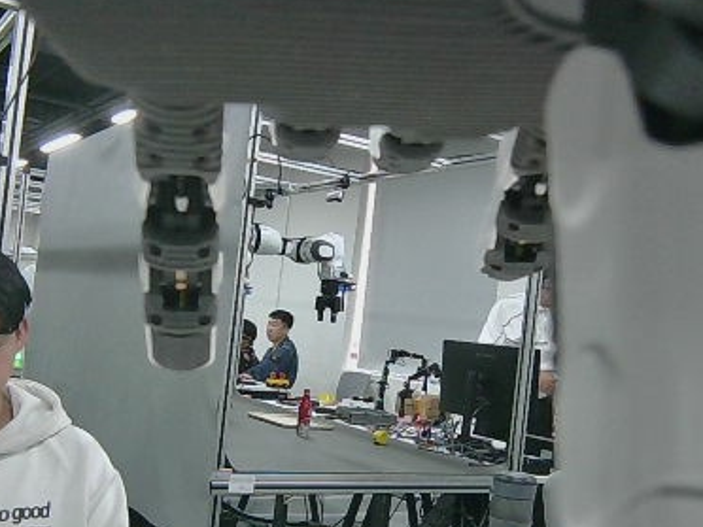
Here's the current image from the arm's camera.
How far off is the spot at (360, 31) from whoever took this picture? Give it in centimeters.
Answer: Roughly 10.0 cm from the viewpoint.
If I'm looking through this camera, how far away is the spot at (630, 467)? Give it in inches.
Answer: I'd estimate 3.0 in.
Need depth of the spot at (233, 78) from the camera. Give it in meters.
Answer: Roughly 0.110 m from the viewpoint.
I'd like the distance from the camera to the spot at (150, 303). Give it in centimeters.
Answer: It's about 20.2 cm away.
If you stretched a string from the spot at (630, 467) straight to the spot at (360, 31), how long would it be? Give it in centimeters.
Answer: About 5.5 cm, straight-line.
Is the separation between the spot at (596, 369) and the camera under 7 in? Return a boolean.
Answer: True
